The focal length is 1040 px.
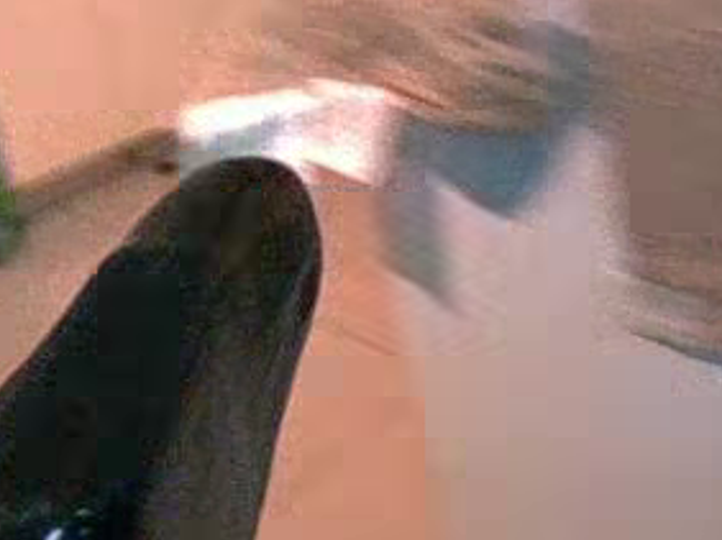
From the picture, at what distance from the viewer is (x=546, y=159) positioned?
456 millimetres

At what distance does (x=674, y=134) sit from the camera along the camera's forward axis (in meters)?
0.39

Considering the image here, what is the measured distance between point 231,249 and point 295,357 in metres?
0.02

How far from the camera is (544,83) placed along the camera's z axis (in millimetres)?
431

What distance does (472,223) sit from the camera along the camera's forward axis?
0.52 metres

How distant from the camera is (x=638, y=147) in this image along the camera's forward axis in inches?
15.99

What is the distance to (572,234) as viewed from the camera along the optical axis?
46.4 centimetres

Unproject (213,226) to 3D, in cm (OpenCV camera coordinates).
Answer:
(-1.2, -0.4, 8.6)

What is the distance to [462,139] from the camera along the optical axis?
49.3cm

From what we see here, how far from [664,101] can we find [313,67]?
0.21 m

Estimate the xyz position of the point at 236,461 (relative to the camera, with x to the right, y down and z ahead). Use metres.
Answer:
(-0.009, 0.014, 0.079)

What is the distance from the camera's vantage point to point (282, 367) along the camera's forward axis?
92 mm

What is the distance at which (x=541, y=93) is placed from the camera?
43.6 centimetres

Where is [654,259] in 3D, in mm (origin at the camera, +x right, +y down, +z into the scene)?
(124, -4, 428)
